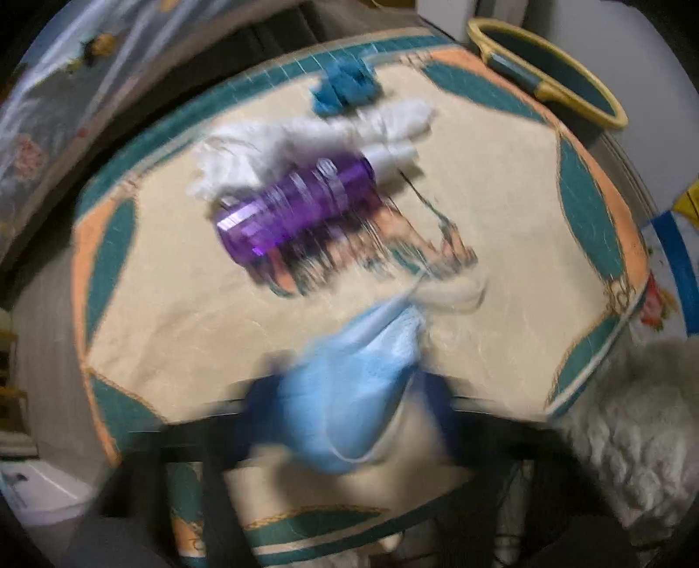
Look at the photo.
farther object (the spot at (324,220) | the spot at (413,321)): spot at (324,220)
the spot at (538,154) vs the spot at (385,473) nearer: spot at (385,473)
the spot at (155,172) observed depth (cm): 18.3
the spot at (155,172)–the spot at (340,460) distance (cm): 26.7
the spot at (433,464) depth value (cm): 11.0
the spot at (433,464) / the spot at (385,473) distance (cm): 2.5
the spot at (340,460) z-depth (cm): 10.7
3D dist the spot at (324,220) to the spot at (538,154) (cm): 18.7
